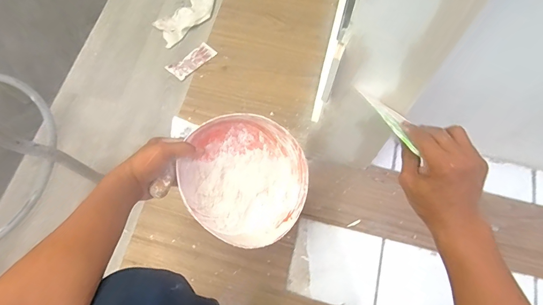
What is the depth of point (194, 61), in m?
0.889
